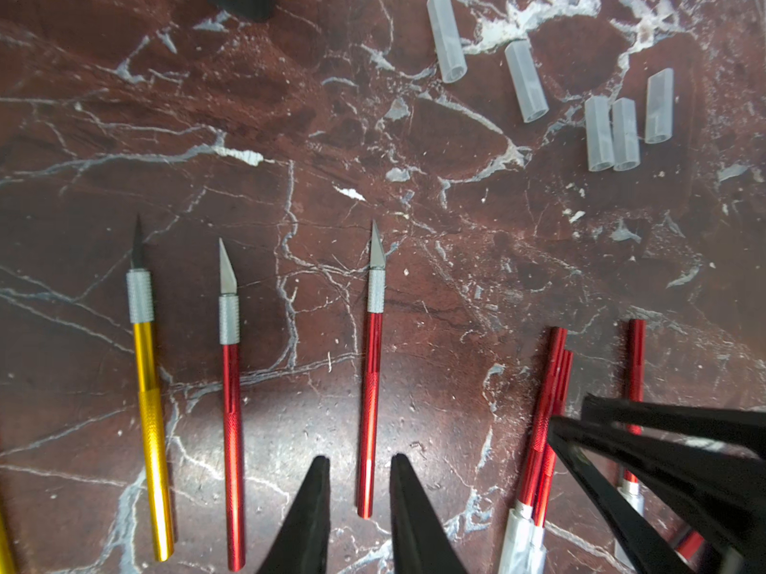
> In the wrist image, what vertical offset does the bare red knife at (377, 258) have from the end effector's pointing axis? A rough figure will do.
Nudge it 3 cm up.
